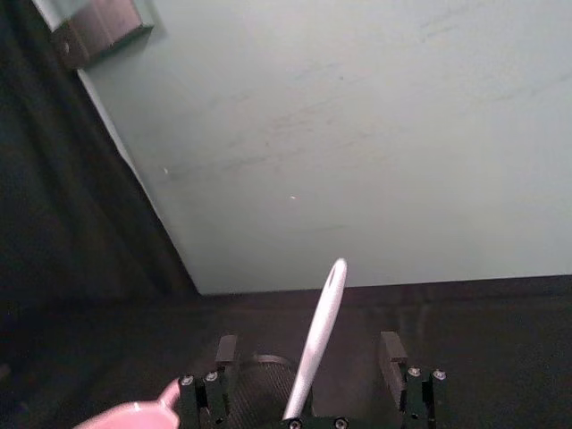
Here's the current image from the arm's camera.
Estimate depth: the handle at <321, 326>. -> 18.9 cm
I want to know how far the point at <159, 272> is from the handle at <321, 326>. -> 89.8 cm
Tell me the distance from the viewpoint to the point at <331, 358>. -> 37.8 cm
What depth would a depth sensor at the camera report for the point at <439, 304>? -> 38.7 cm
